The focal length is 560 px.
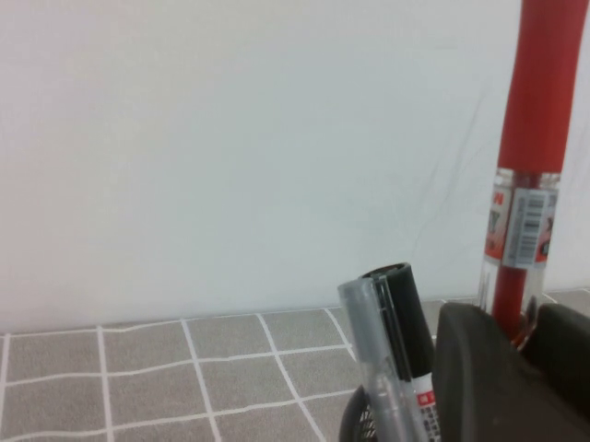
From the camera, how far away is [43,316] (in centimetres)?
33.5

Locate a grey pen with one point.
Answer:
(383, 354)

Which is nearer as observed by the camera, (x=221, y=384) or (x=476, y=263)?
(x=221, y=384)

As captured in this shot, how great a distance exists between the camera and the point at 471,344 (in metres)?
0.090

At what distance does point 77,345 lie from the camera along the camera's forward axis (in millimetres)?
339

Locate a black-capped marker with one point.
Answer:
[403, 318]

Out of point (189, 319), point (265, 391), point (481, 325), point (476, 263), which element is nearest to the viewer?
point (481, 325)

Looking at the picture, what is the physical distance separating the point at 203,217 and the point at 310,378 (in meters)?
0.117

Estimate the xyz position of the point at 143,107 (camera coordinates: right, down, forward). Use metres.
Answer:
(-0.076, -0.063, 0.291)

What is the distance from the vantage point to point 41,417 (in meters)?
0.286

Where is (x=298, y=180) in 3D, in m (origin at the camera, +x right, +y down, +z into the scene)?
(0.005, -0.029, 0.342)

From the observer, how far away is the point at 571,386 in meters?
0.099

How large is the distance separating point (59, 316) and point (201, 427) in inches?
4.52

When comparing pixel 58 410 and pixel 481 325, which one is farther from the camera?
pixel 58 410

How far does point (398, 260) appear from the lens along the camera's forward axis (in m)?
0.401

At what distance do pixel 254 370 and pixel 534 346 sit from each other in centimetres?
24.7

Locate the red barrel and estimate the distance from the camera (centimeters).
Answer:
[535,121], 9.6 centimeters

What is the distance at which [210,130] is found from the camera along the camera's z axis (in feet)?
1.012

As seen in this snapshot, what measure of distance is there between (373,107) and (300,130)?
4.7 cm

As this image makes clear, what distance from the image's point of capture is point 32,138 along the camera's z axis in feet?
0.926
